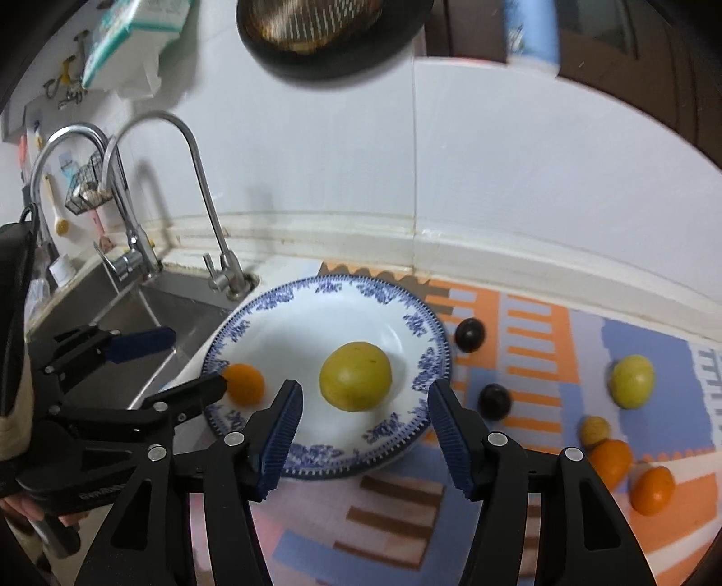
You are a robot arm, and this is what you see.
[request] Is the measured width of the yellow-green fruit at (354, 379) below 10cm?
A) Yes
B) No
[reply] A) Yes
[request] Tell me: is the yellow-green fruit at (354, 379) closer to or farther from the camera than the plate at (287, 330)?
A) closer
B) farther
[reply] A) closer
